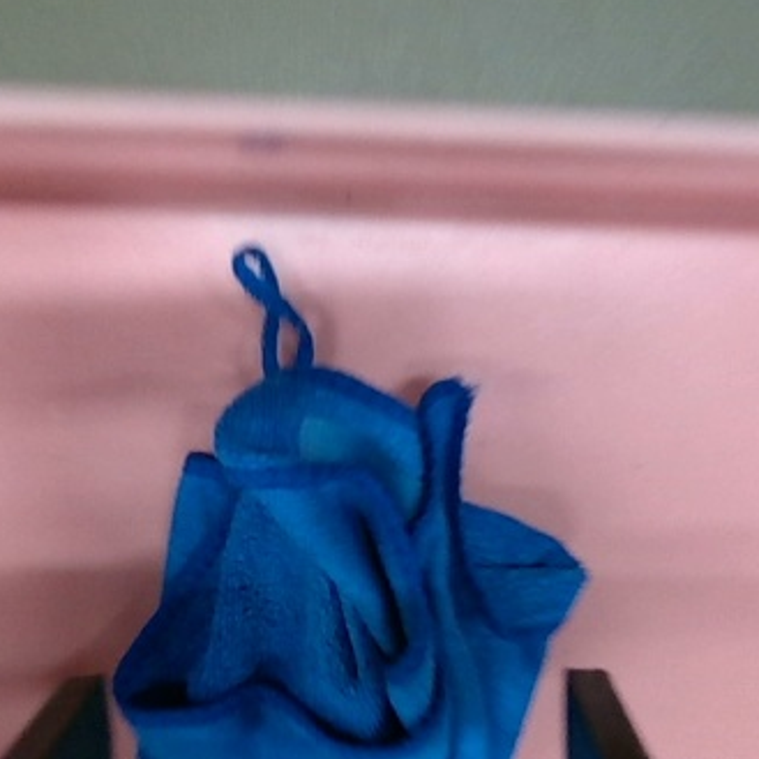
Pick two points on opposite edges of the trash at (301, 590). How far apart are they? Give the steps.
Real span ≈ 10.6 cm
Edges: (168, 553), (543, 659)
Apparent span = √((543 - 168)² + (659 - 553)²) = 390 px
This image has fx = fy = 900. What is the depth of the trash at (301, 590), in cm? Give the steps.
Distance = focal length × real span / apparent span = 900 × 10.6 / 390 = 24.5 cm
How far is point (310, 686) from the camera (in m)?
0.23
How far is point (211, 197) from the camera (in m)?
0.23
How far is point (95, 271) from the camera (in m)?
0.23
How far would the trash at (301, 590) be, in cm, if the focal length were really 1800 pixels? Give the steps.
Distance = focal length × real span / apparent span = 1800 × 10.6 / 390 = 48.9 cm
